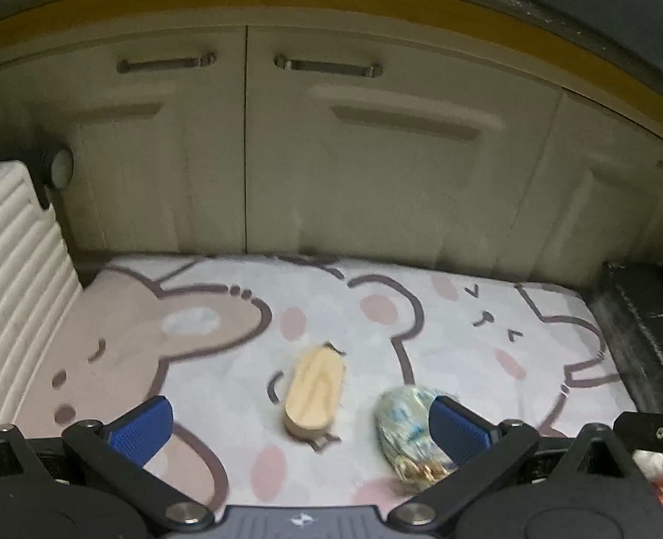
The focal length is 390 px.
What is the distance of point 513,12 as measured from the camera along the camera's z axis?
10.92 inches

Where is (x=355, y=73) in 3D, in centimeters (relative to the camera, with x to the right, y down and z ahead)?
(2.7, -19.7, 35.5)

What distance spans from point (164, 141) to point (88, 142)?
0.098 meters

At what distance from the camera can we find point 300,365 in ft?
1.149

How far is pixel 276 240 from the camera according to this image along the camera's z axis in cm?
49.2

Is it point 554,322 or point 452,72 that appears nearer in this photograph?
point 452,72

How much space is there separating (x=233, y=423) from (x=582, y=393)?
1.339 ft

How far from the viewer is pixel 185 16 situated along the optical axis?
28.9cm

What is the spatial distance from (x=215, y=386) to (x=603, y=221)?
0.566 meters

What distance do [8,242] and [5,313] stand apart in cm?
6.9

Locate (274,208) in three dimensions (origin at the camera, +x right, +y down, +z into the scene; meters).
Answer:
(-0.068, -0.074, 0.462)

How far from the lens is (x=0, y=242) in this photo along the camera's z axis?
0.267 meters

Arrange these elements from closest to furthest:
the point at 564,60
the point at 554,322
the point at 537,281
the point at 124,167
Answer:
the point at 564,60, the point at 124,167, the point at 554,322, the point at 537,281

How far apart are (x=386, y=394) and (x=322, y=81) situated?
1.019 ft

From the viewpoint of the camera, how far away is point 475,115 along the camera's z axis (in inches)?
15.24

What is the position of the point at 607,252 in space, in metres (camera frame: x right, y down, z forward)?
(0.444, -0.040, 0.510)

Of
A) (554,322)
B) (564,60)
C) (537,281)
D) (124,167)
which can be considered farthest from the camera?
(537,281)

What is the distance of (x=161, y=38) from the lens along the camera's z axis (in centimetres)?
31.3

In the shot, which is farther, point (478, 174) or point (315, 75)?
point (478, 174)

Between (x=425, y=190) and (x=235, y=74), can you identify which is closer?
(x=235, y=74)

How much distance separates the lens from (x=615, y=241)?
0.498m

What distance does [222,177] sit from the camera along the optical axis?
16.90 inches

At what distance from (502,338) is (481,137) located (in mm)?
241
